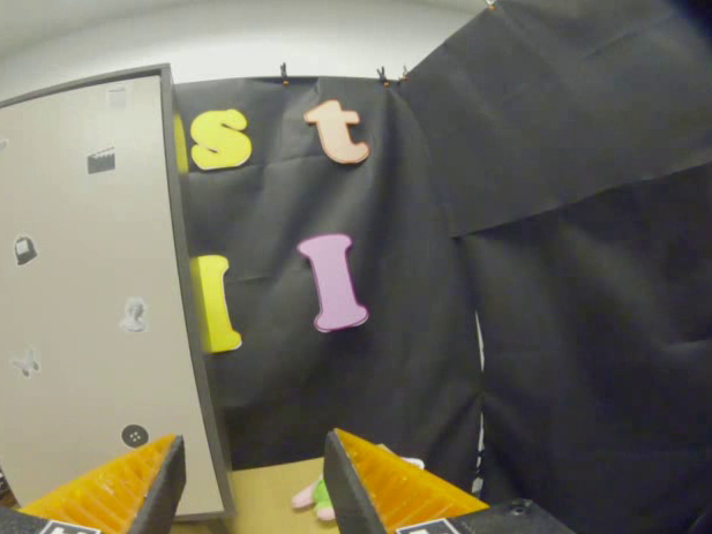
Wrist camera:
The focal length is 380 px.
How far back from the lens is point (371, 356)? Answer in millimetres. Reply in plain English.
It's about 1131 mm away.

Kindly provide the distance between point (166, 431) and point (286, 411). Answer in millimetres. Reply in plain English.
Around 675 mm.

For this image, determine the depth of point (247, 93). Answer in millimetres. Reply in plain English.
Around 1209 mm.

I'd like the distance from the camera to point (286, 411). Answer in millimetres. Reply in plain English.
Looks like 1049 mm.

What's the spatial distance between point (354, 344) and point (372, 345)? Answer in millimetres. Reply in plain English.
My estimate is 56 mm.

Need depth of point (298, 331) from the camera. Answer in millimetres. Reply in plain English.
Somewhere near 1087 mm.

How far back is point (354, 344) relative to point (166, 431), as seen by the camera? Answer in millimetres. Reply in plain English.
704 mm farther.

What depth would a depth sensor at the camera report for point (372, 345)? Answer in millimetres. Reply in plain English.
Point (372, 345) sits about 1136 mm away.

